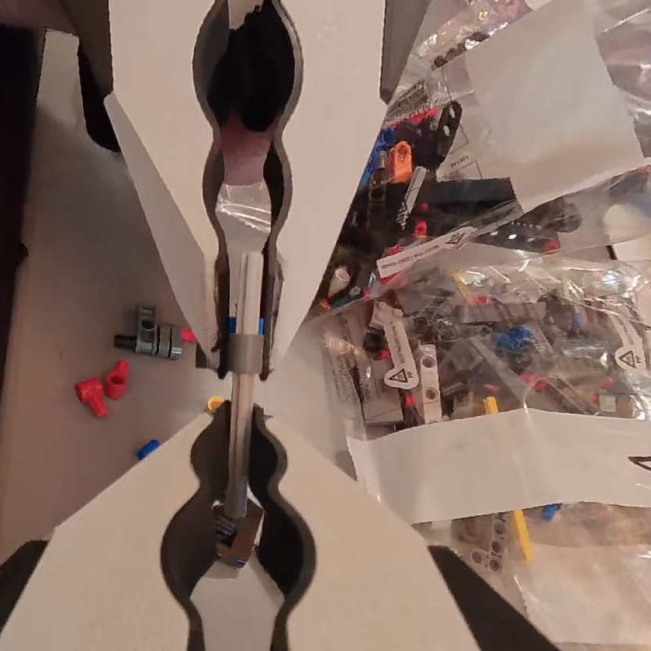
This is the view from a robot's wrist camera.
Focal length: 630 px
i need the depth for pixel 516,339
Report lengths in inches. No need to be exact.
Roughly 12 inches
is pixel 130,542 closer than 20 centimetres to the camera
Yes
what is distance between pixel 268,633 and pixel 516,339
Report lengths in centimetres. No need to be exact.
Roughly 18 centimetres
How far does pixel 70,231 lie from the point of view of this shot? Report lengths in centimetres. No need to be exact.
Roughly 27 centimetres
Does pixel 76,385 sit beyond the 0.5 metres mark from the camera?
No
